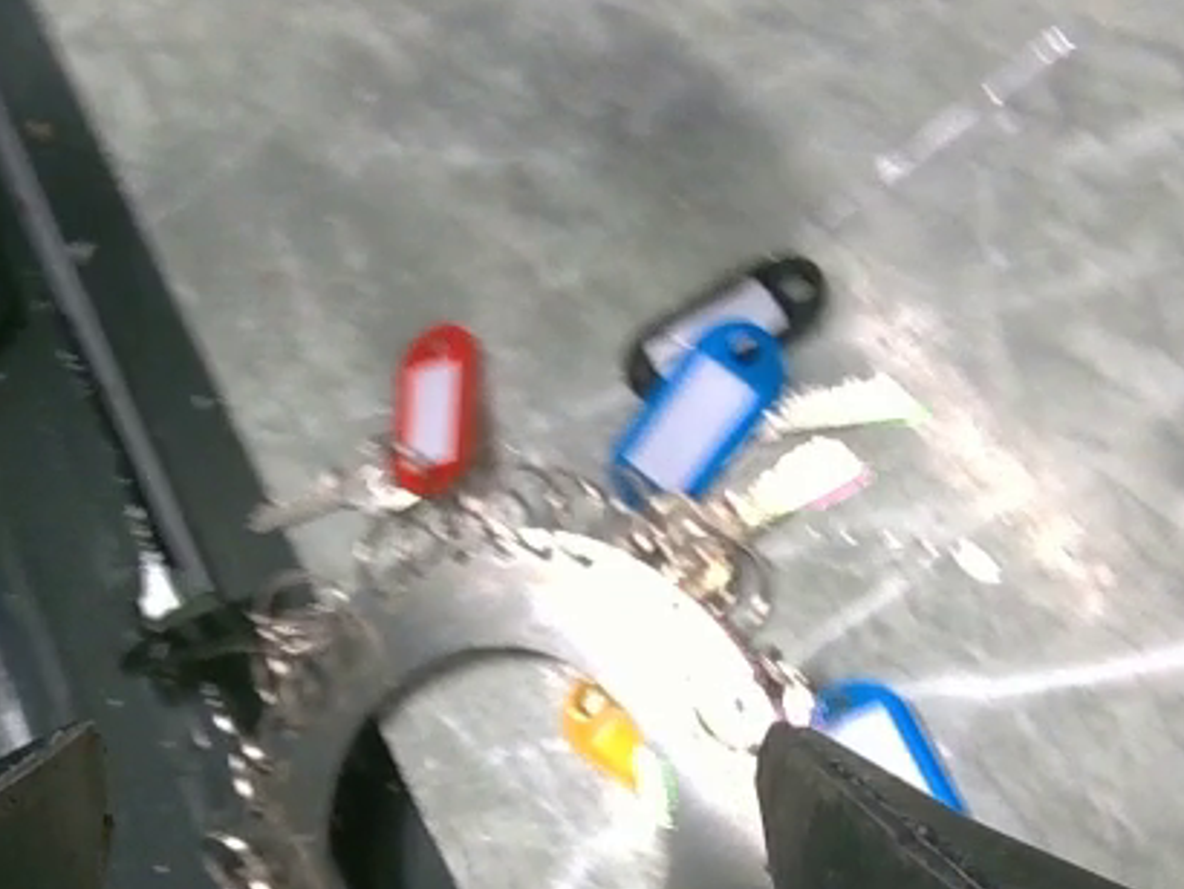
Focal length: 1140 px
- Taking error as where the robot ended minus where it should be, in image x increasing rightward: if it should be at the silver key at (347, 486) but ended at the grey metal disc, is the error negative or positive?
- positive
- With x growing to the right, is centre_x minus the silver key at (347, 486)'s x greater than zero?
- yes
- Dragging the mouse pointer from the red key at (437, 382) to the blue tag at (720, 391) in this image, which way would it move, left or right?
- right
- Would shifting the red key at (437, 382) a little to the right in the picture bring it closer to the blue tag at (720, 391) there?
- yes
